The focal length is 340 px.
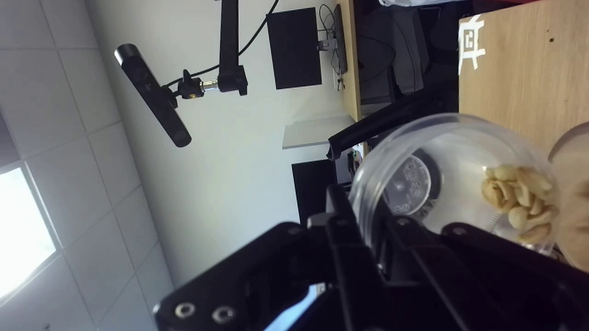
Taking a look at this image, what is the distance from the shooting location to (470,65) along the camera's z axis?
2.353 ft

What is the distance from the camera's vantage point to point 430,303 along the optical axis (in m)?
0.09

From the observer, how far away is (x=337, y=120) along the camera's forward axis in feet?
9.38

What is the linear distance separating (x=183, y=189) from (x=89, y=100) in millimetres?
1091

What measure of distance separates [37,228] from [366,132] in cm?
230.4

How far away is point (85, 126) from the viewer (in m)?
2.73

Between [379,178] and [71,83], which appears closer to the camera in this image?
[379,178]

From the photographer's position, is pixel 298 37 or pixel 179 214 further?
pixel 179 214

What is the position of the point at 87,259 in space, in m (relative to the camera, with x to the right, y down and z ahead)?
(-1.644, 0.735, 2.687)

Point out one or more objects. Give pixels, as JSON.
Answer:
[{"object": "glass", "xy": [574, 192]}]

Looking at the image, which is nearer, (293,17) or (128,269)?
(293,17)

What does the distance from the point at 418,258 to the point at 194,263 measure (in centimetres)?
376.4

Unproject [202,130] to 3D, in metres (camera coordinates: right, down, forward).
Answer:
(-0.830, -0.332, 3.056)

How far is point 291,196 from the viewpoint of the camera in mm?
3227

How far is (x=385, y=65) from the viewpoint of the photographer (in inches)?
110.26

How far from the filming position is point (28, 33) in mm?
2340

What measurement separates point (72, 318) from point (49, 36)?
6.907 ft

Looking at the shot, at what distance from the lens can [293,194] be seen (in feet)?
10.57
